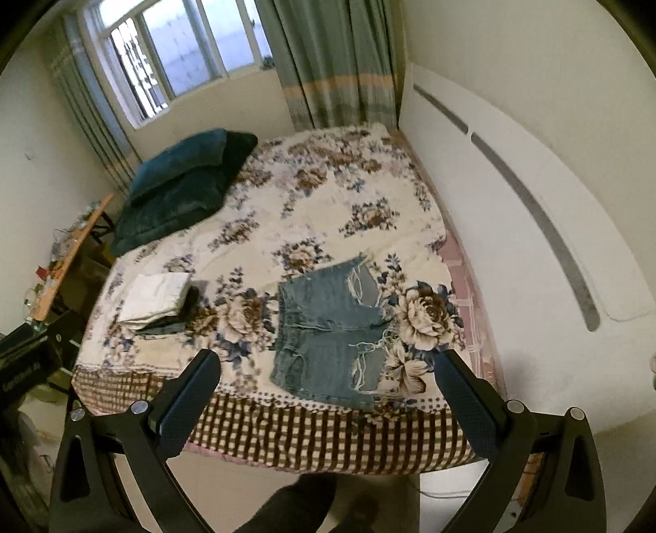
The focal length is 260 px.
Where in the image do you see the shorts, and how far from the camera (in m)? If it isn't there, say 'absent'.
column 156, row 296, 0.780m
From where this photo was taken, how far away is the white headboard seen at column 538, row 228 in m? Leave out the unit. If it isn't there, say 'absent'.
0.493
